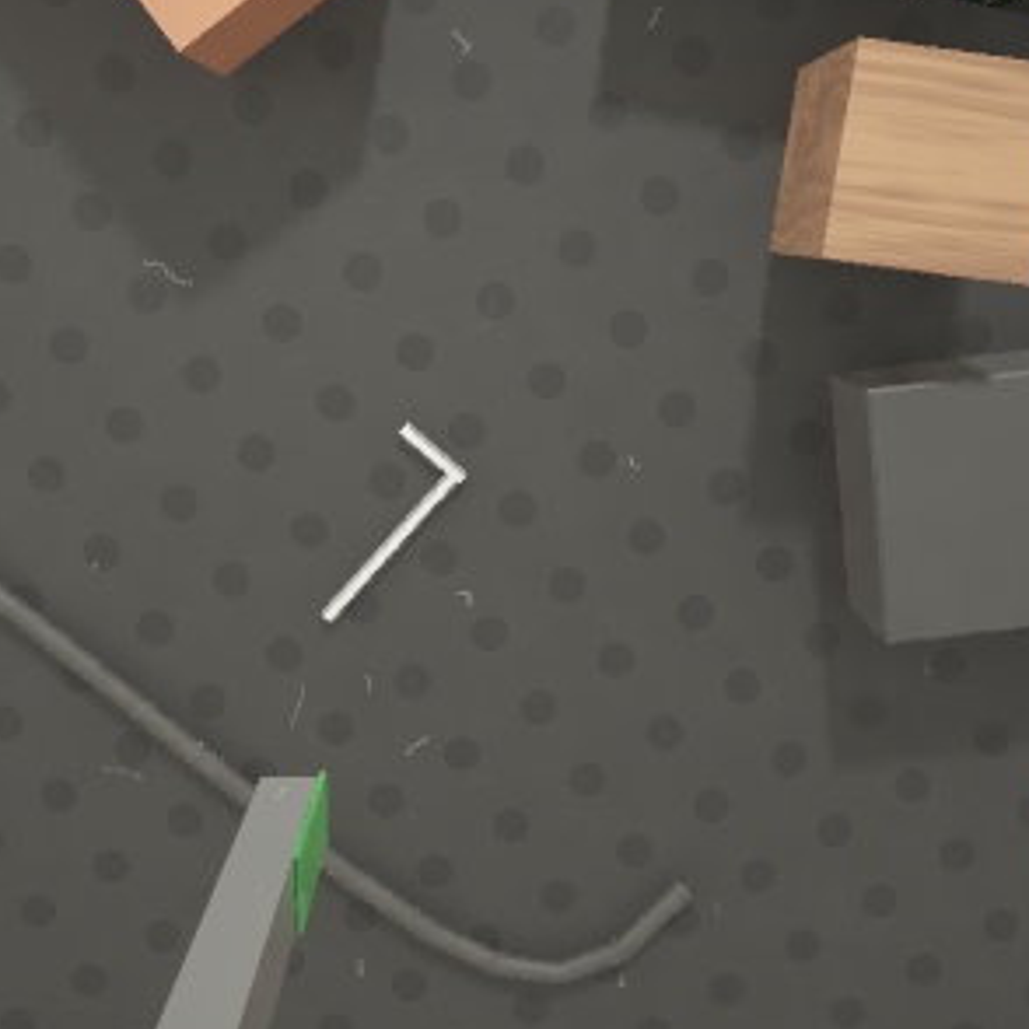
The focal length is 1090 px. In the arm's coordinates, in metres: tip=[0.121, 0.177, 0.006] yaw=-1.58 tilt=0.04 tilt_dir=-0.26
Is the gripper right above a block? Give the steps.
Block: pixel (922, 159)
Spot straight below the gripper: (613, 578)
Offset right in the picture ≈ 0.049 m
Offset up in the picture ≈ 0.088 m
Picture right, in the arm's axes = (cos(yaw), sin(yaw)) = (cos(-1.58), sin(-1.58)) = (-0.009, -1.000)
Picture up, in the arm's axes = (-sin(yaw), cos(yaw)) = (1.000, -0.009)
Move = offset right × picture right + offset up × picture up = 0.049 × (-0.009, -1.000) + 0.088 × (1.000, -0.009) = (0.088, -0.050) m
New position = tip + move = (0.121, 0.177) + (0.088, -0.050) = (0.209, 0.127) m
Distance to move = √(0.088² + (-0.050)²) = 0.101 m
Lined up (within 0.02 m)? 0.101 ≥ 0.02, so no
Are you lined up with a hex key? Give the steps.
Hex key: pixel (407, 526)
Spot straight below the gripper: (613, 578)
Offset right in the picture ≈ -0.045 m
Offset up in the picture ≈ 0.013 m
Picture right, in the arm's axes = (cos(yaw), sin(yaw)) = (cos(-1.58), sin(-1.58)) = (-0.009, -1.000)
Picture up, in the arm's axes = (-sin(yaw), cos(yaw)) = (1.000, -0.009)
Move = offset right × picture right + offset up × picture up = -0.045 × (-0.009, -1.000) + 0.013 × (1.000, -0.009) = (0.013, 0.045) m
New position = tip + move = (0.121, 0.177) + (0.013, 0.045) = (0.134, 0.222) m
Distance to move = √(0.013² + 0.045²) = 0.047 m
Lined up (within 0.02 m)? 0.047 ≥ 0.02, so no
